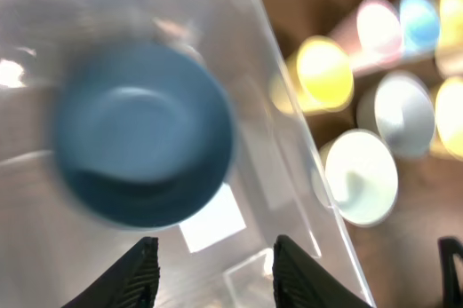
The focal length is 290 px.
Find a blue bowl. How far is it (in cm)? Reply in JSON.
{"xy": [145, 126], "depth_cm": 32.7}
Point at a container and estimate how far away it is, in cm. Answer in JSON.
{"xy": [8, 36], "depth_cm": 30.0}
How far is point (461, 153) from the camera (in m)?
0.43
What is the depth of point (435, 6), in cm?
42.8
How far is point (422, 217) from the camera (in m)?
0.46
